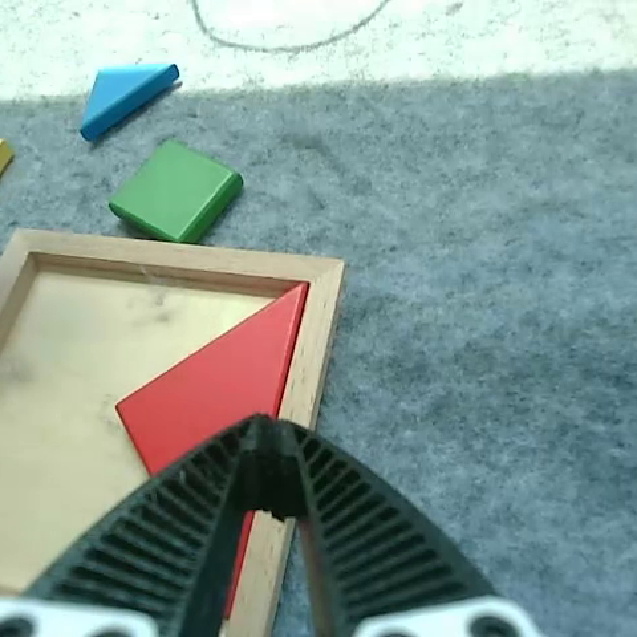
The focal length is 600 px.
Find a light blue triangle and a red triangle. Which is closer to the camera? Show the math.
Light blue triangle: at (129, 97), depth ~ 23.8 cm
Red triangle: at (222, 385), depth ~ 17.3 cm
Compare the depths: 17.3 < 23.8
Answer: red triangle
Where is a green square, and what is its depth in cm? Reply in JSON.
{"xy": [179, 190], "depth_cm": 21.1}
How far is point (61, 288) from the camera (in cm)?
20.7
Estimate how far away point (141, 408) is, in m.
0.174
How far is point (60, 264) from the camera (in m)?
0.209
